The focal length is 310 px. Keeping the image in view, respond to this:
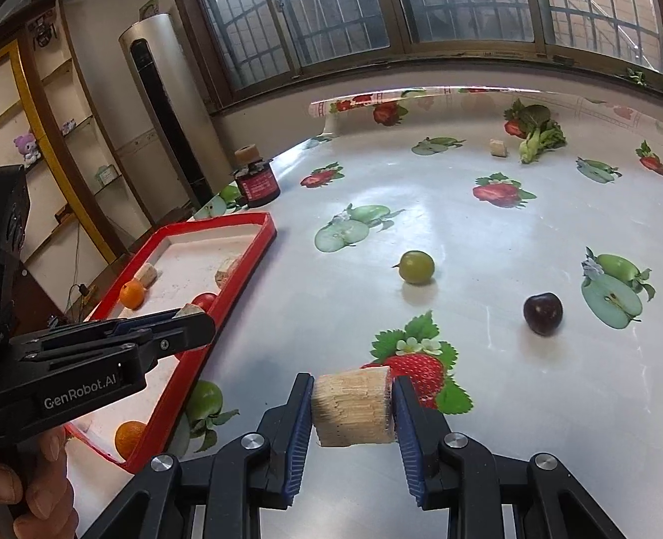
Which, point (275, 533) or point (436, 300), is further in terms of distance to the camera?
point (436, 300)

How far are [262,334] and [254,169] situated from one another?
11.08 inches

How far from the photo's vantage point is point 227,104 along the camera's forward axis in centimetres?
188.6

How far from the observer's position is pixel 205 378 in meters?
0.23

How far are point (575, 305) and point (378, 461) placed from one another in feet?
0.58

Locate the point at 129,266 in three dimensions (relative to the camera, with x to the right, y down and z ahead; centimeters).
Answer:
(-27.9, -1.1, 36.2)

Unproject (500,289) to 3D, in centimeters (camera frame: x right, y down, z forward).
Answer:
(12.8, 1.2, 20.9)

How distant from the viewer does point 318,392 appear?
0.11 metres

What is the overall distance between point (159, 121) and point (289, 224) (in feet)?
5.92

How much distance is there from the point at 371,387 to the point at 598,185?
0.40 meters

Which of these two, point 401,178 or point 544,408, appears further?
point 401,178

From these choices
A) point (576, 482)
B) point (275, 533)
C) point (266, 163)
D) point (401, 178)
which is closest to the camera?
point (576, 482)

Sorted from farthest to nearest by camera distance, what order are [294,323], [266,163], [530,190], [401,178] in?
[266,163] → [401,178] → [530,190] → [294,323]

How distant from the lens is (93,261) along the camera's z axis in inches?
65.45

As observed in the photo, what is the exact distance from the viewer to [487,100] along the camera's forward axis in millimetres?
454

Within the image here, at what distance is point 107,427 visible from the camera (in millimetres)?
205

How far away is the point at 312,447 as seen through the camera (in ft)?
0.53

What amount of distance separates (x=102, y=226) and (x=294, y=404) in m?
2.17

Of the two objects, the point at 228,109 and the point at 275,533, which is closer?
the point at 275,533

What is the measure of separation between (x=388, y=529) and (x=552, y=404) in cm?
11.6

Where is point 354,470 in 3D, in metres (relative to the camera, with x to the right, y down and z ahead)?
(0.011, 0.110, 0.143)

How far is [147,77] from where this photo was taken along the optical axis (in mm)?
1361

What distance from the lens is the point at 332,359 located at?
0.21m
